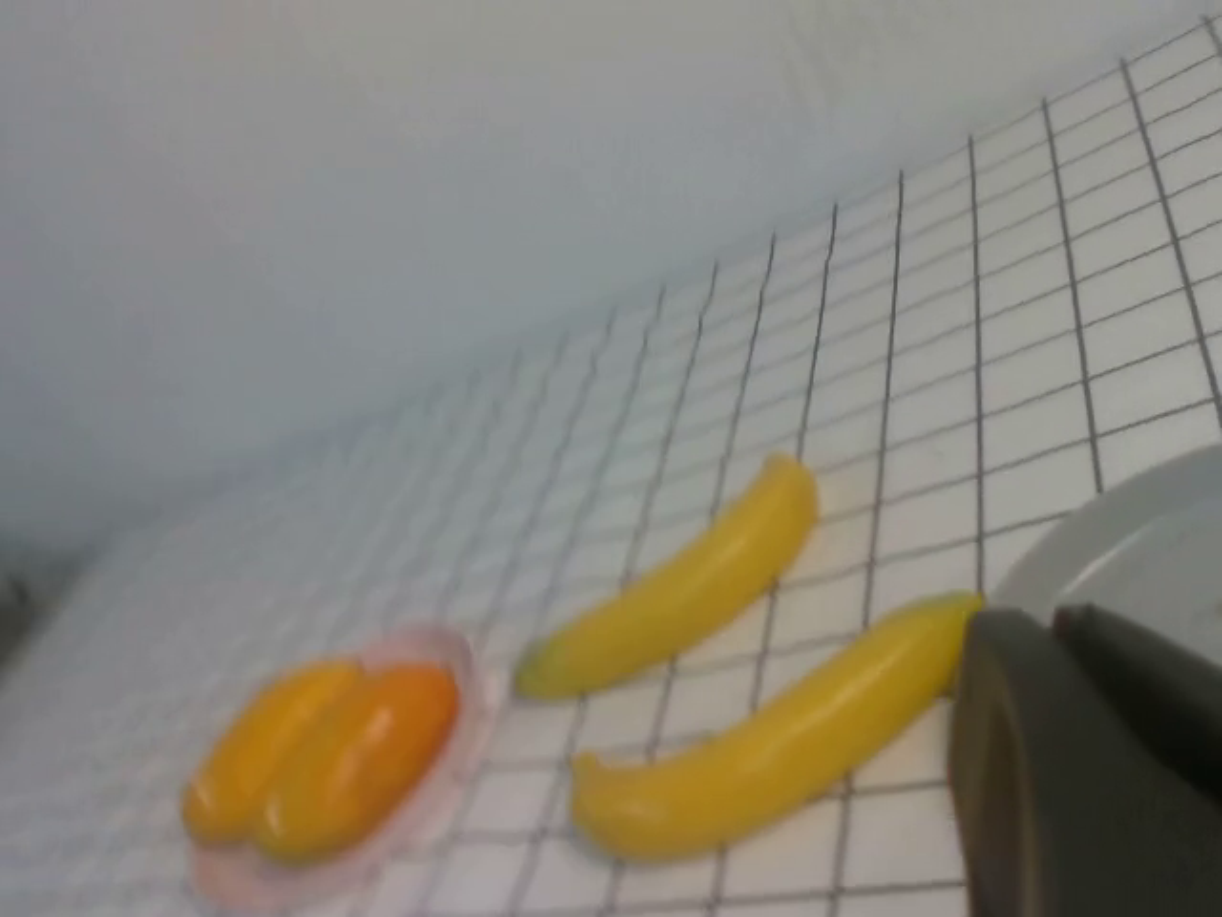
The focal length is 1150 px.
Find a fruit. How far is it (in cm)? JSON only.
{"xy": [711, 581], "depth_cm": 51.5}
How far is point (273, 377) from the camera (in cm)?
97.9
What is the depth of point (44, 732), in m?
0.954
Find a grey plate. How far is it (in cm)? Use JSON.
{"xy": [1138, 553], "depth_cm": 42.6}
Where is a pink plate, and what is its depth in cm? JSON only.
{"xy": [239, 879], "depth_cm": 58.8}
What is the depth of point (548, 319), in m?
0.885
